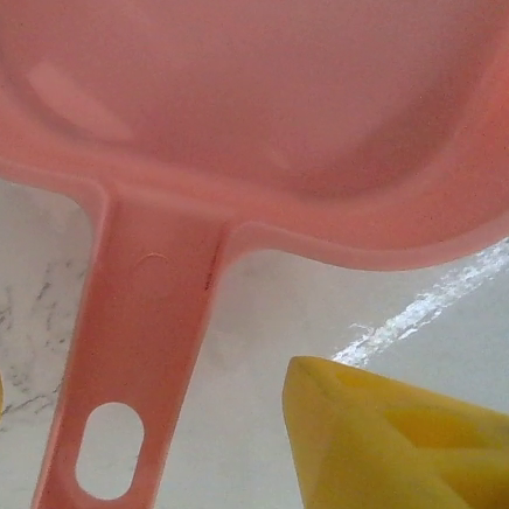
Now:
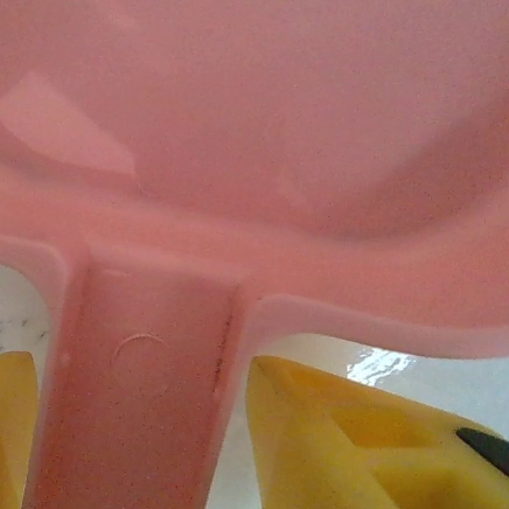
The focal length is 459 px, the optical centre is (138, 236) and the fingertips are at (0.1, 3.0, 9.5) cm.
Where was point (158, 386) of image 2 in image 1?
[165, 291]
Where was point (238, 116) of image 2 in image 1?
[234, 96]
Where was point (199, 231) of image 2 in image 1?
[200, 185]
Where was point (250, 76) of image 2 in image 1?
[244, 65]
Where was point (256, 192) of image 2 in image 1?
[246, 156]
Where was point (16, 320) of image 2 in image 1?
[62, 261]
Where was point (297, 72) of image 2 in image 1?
[282, 62]
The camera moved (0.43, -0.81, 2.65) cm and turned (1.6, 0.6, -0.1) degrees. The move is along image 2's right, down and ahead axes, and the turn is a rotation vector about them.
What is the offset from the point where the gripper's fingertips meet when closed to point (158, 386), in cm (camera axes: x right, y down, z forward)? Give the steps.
Same point in image 1: (165, 291)
Lens distortion: small
Without the rotation = (165, 291) rotated by (-1.6, -0.6, 0.1) degrees = (160, 304)
Parallax in y = 304 - 386 = -82 px
Pixels from centre = 304 - 236 = 68 px
Depth = (focal length × move down - pixels from centre × move ahead) / parallax = (459 × (-0.81) - 68 × 2.65) / (-82) = (-371.79 - 180.2) / (-82) = -551.99 / (-82) = 6.7 cm
Right of the camera = (x - centre x) × depth / focal length = (158 - 138) × 6.7 / 459 = 0.3 cm
Down from the camera = (y - centre y) × depth / focal length = (386 - 236) × 6.7 / 459 = 2.2 cm
From the fingertips = (right, down, depth) - fingertips = (0.3, 2.2, 6.7) - (0.1, 3.0, 9.5) = (0.2, -0.8, -2.8) cm
Between the fingers? no
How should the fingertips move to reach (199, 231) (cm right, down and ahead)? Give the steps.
Same point in image 1: (200, 185)
Lens distortion: small
Without the rotation = (200, 185) rotated by (-1.6, -0.6, 0.1) degrees = (195, 198)
Parallax in y = 198 - 231 = -33 px
Pixels from centre = 198 - 236 = -38 px
Depth = (focal length × move down - pixels from centre × move ahead) / parallax = (459 × (-0.81) - (-38) × 2.65) / (-33) = (-371.79 - (-100.7)) / (-33) = -271.09 / (-33) = 8.2 cm
Right of the camera = (x - centre x) × depth / focal length = (199 - 138) × 8.2 / 459 = 1.1 cm
Down from the camera = (y - centre y) × depth / focal length = (231 - 236) × 8.2 / 459 = -0.1 cm
From the fingertips = (right, down, depth) - fingertips = (1.1, -0.1, 8.2) - (0.1, 3.0, 9.5) = (1.0, -3.1, -1.3) cm
Between the fingers? no
